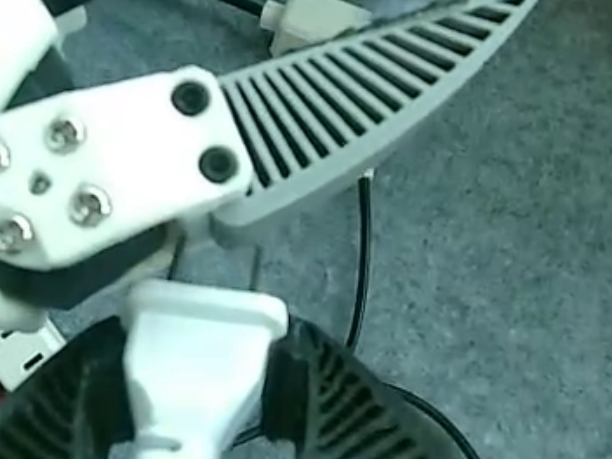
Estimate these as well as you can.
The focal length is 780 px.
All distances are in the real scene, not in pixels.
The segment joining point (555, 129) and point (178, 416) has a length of 10 inches.
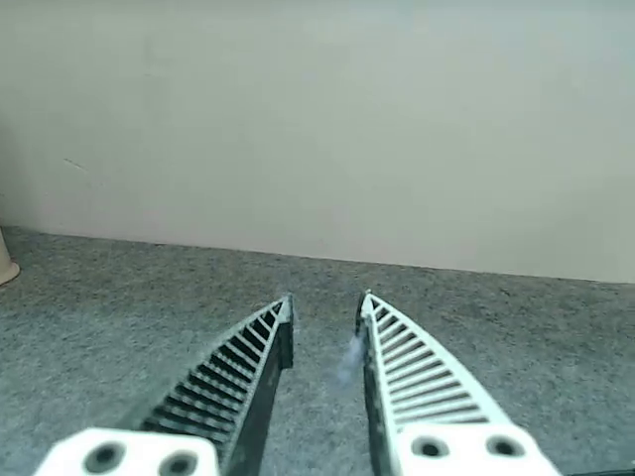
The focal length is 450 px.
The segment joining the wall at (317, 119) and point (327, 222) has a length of 3 inches.
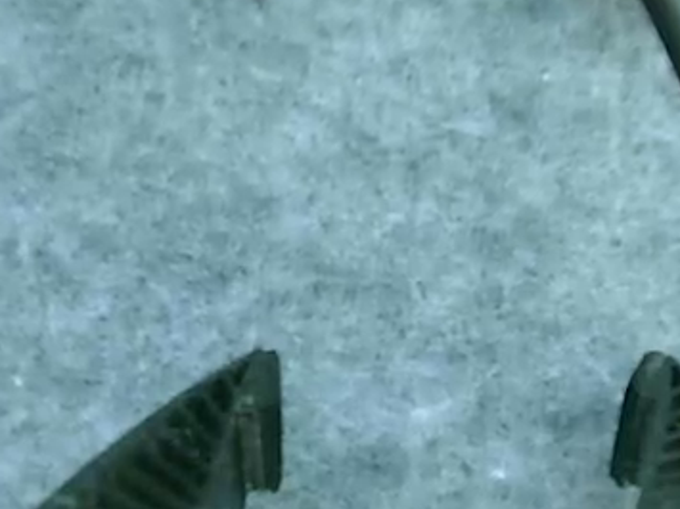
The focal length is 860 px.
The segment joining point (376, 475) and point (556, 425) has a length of 1 inch.
